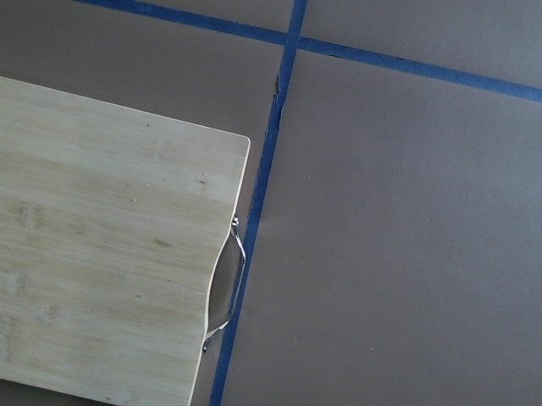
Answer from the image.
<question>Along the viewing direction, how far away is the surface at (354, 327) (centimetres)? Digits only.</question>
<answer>33.6</answer>
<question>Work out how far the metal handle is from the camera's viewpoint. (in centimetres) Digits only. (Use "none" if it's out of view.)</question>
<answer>33.0</answer>
